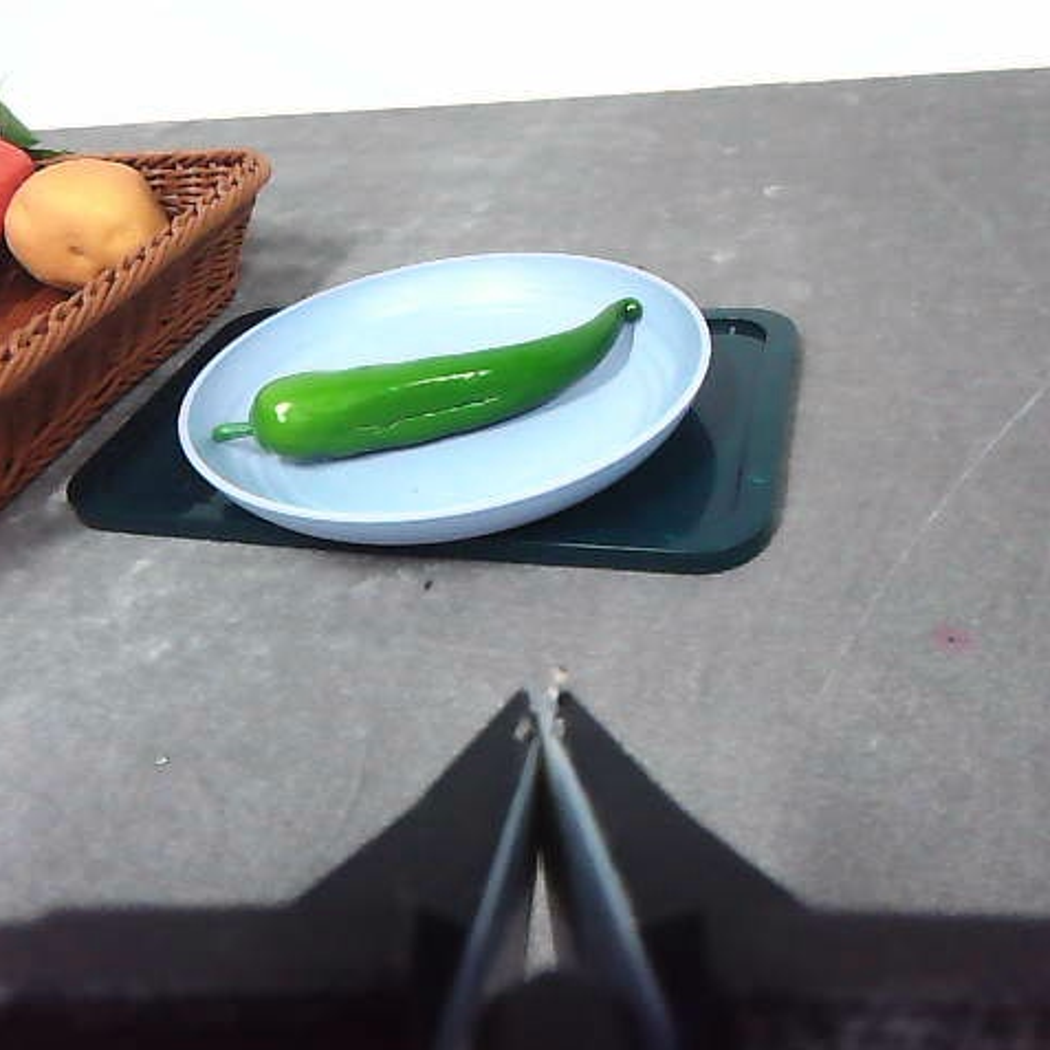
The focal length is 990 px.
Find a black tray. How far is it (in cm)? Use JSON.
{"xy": [696, 507], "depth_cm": 33.0}
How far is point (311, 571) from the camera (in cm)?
33.7
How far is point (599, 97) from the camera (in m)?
0.710
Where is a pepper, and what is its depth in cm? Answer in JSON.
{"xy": [384, 406], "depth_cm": 35.8}
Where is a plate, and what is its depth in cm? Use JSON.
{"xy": [507, 472], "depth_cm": 35.5}
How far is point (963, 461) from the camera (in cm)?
33.7
